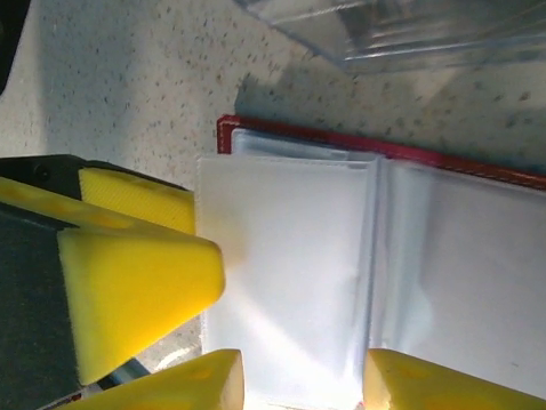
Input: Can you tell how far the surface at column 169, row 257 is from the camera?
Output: In camera coordinates, the surface at column 169, row 257 has a depth of 11 cm.
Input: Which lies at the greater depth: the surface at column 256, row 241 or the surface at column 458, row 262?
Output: Measured from the camera, the farther of the surface at column 256, row 241 and the surface at column 458, row 262 is the surface at column 256, row 241.
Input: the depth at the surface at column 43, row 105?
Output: From the lens, the surface at column 43, row 105 is about 36 cm away.
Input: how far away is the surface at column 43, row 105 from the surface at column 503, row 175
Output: In the real scene, the surface at column 503, row 175 and the surface at column 43, row 105 are separated by 35 cm, point to point.
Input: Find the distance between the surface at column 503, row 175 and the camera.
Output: Measured from the camera, the surface at column 503, row 175 is 11 cm away.
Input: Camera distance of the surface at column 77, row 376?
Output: The surface at column 77, row 376 is at a depth of 10 cm.
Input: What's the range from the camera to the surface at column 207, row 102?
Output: The surface at column 207, row 102 lies at roughly 20 cm from the camera.
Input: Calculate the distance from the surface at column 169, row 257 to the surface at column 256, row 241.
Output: distance from the surface at column 169, row 257 to the surface at column 256, row 241 is roughly 5 cm
